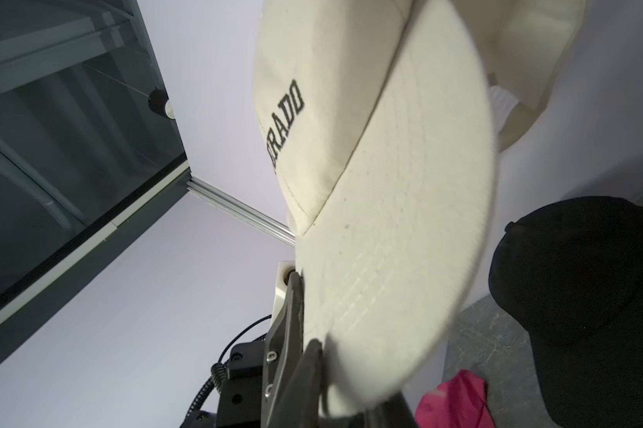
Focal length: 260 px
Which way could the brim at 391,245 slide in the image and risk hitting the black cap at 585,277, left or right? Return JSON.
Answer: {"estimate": "right"}
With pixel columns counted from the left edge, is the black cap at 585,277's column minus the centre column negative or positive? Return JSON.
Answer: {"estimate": "positive"}
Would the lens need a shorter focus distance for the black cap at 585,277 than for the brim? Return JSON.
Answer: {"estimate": "no"}
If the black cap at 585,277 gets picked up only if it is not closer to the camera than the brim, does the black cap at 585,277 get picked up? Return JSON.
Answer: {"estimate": "yes"}
